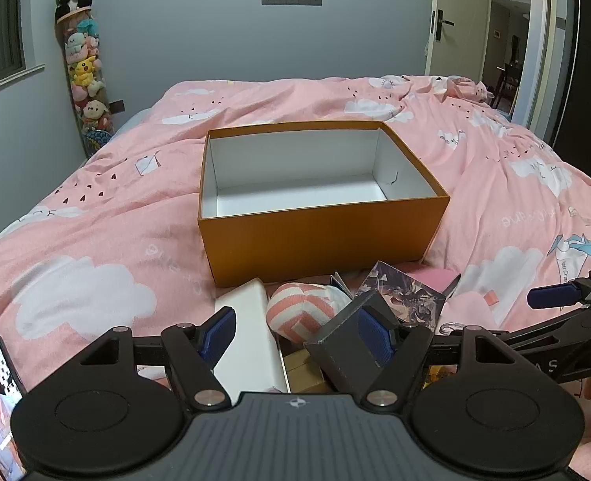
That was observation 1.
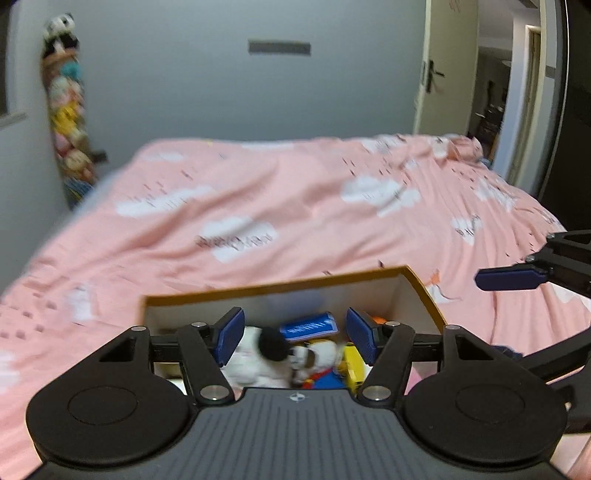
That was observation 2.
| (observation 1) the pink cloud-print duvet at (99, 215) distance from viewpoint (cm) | 34.3 |
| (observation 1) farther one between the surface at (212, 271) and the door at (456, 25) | door at (456, 25) |
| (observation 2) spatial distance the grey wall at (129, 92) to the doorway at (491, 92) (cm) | 522.6 |
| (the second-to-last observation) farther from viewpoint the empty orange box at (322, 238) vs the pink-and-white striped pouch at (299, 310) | empty orange box |
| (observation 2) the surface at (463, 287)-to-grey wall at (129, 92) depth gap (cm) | 95.4 |
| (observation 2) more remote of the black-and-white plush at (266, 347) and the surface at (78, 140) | surface at (78, 140) |
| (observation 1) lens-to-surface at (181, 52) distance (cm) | 158.1 |
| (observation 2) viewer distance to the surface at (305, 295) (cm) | 29.6 |
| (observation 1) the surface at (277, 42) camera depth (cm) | 167.4 |
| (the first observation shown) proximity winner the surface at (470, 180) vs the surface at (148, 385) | surface at (148, 385) |
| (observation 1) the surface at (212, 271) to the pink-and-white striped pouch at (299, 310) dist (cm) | 12.4 |
